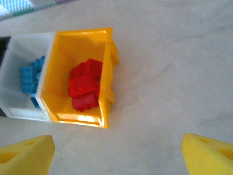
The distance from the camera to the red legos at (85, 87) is 27.3 cm.
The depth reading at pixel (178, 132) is 25.4 cm.
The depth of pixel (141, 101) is 28.7 cm.
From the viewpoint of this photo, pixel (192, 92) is 26.8 cm away.
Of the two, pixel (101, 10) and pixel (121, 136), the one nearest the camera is pixel (121, 136).
